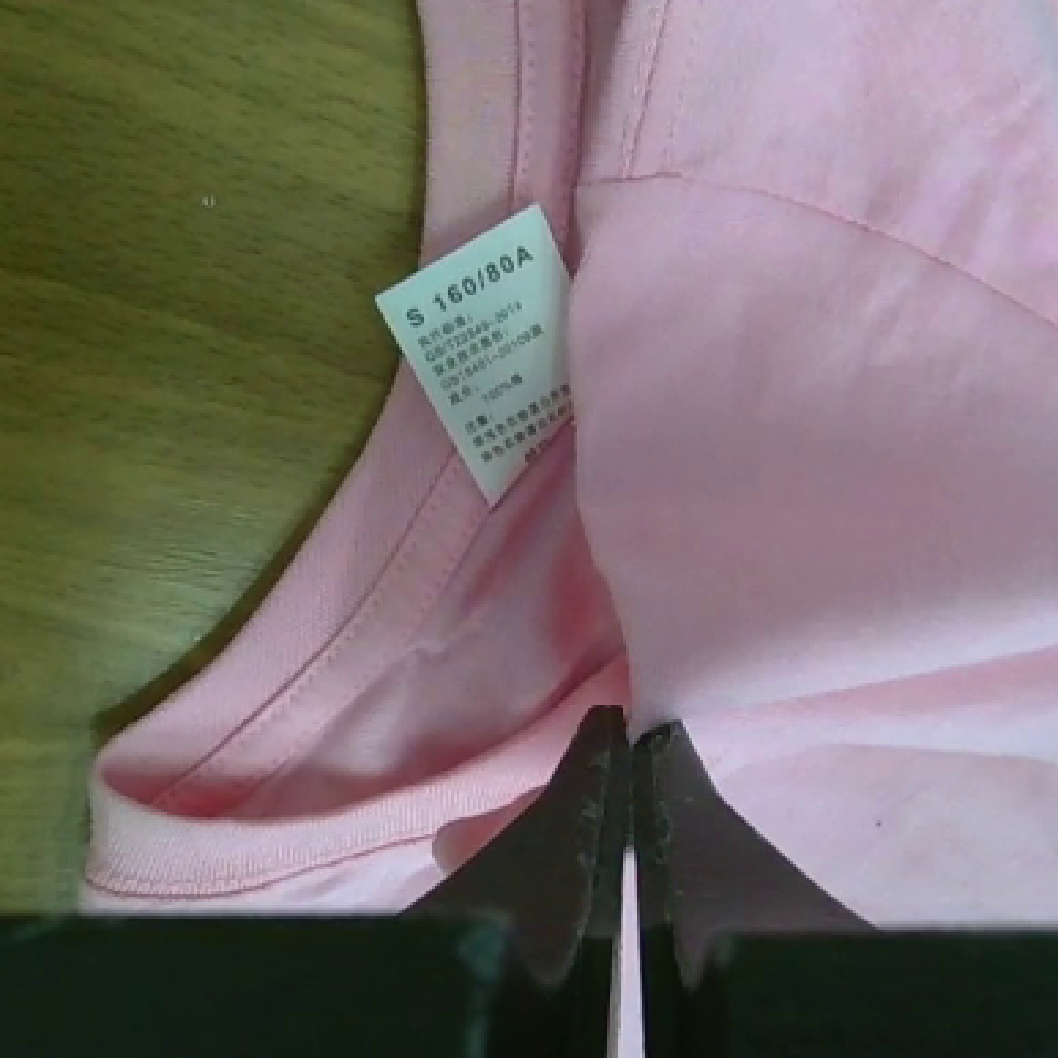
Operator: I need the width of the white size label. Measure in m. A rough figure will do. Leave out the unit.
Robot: 0.03
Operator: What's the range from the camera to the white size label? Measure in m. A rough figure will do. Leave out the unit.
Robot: 0.18
